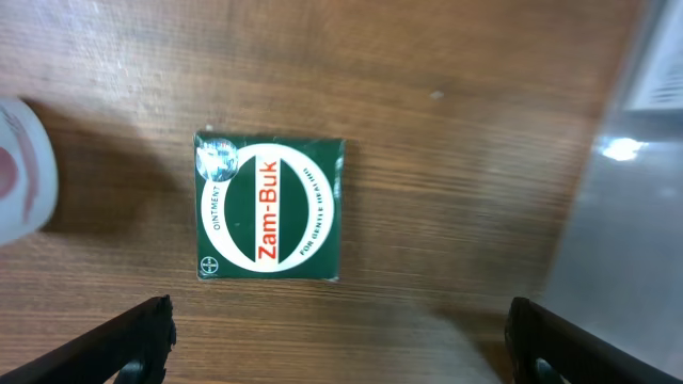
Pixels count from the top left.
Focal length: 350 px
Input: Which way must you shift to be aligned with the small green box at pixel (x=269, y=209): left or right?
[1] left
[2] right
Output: 1
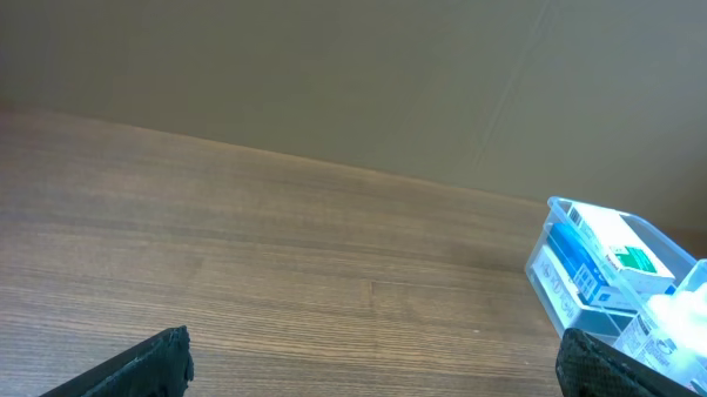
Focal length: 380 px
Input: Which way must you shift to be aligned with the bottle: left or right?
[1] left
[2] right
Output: 2
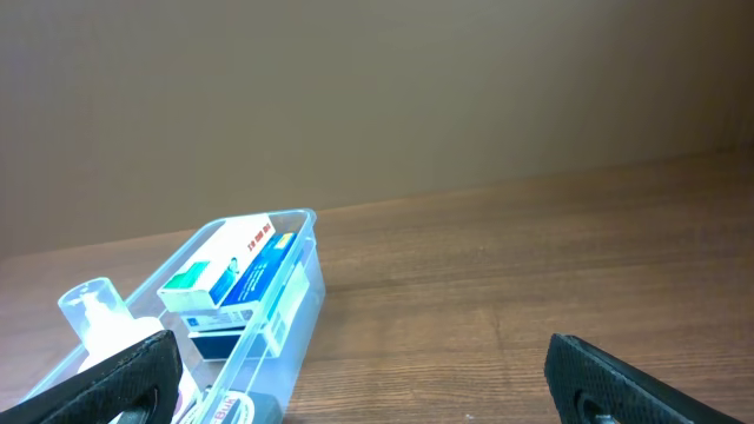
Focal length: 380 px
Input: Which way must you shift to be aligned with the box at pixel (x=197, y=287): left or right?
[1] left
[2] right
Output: 1
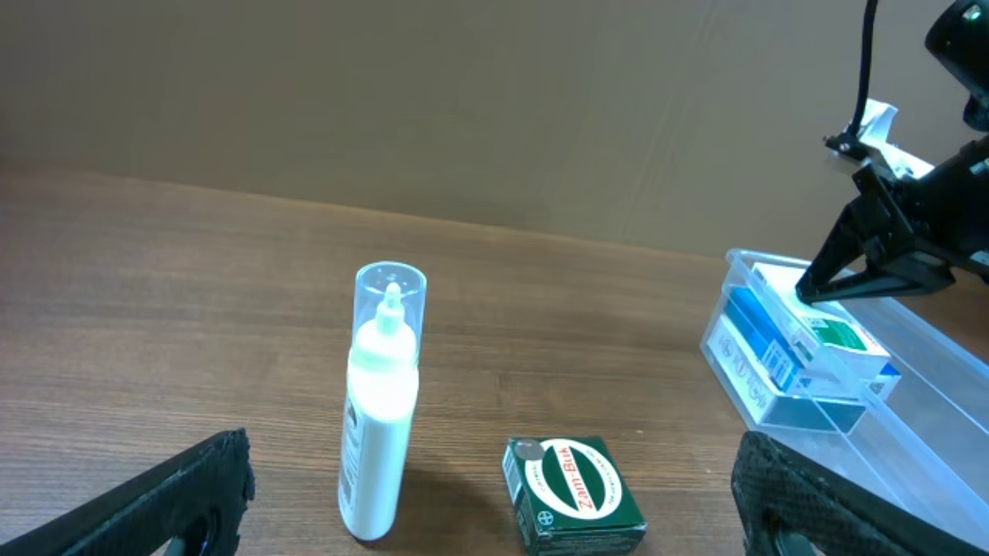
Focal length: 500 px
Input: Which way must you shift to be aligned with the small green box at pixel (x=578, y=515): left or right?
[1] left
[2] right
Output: 2
